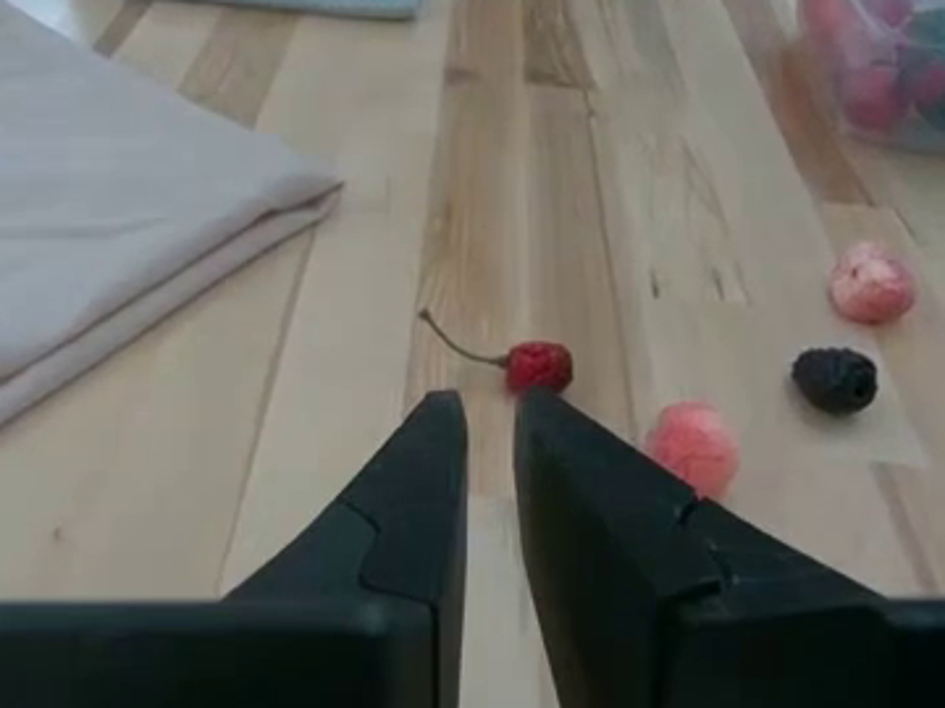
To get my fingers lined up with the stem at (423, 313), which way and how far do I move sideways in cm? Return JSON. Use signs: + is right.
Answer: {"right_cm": -0.5}
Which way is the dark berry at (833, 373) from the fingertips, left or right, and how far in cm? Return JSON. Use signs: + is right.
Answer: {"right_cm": 13.1}
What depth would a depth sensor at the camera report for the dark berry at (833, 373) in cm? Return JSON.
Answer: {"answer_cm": 28.2}
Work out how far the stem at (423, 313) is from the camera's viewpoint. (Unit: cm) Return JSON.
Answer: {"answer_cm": 31.5}
